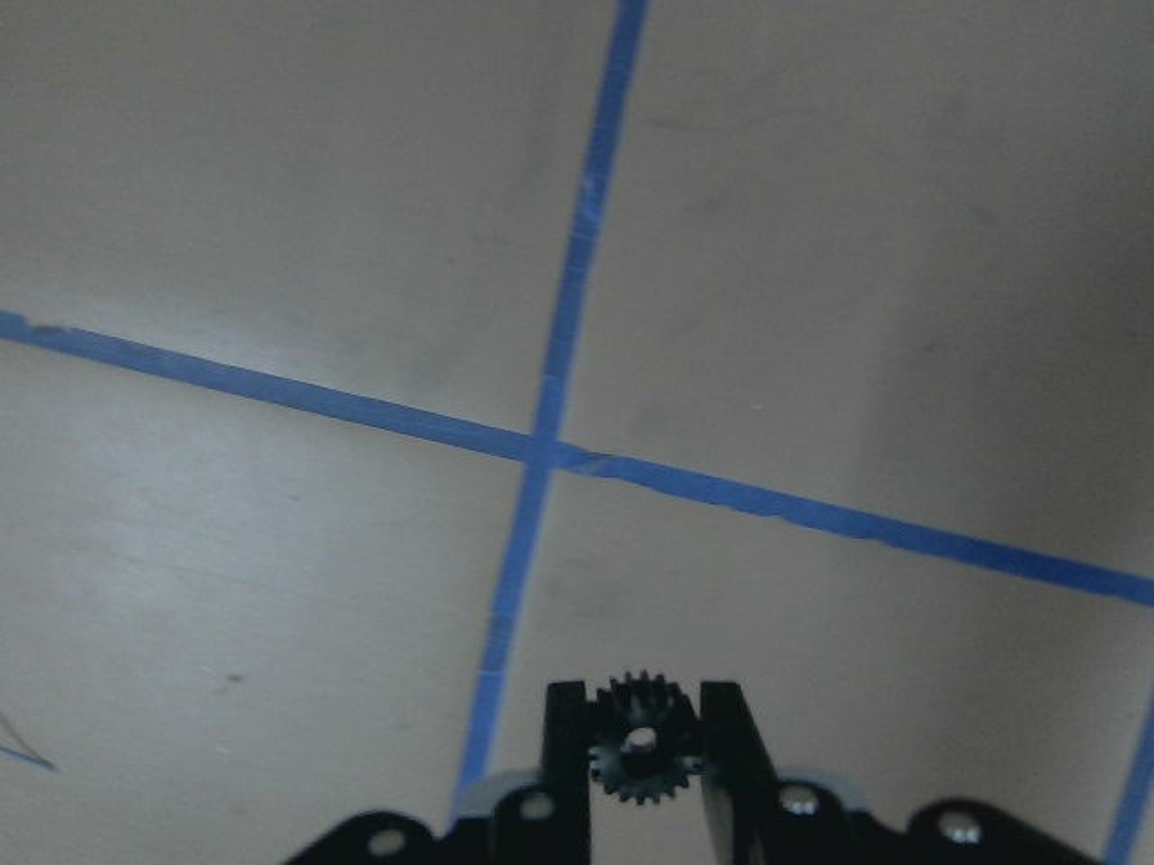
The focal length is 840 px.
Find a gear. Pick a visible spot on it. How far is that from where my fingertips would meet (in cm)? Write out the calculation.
Where the fingertips would meet: at (642, 734), depth ≈ 16.0 cm
Gear: at (646, 748), depth ≈ 15.3 cm
Forward = object depth - fingertip depth = 15.3 - 16.0 = -0.7 cm
Right of the fingertips ≈ 0.0 cm
Down from the fingertips ≈ 0.0 cm
Distance = √(forward² + right² + down²) = √((-0.7)² + 0.0² + 0.0²) = 0.7 cm
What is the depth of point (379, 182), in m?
0.29
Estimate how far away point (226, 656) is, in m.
0.31
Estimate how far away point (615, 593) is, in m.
0.30
